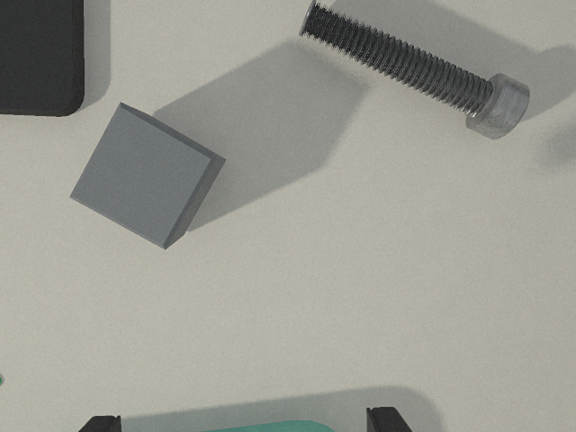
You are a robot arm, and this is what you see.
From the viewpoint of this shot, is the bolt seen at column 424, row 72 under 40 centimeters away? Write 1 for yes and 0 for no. 1
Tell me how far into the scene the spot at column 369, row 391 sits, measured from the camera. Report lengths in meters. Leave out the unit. 0.209
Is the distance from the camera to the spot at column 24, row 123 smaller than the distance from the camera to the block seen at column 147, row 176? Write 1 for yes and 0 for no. 0
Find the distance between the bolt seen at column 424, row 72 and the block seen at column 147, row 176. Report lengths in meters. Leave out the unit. 0.115
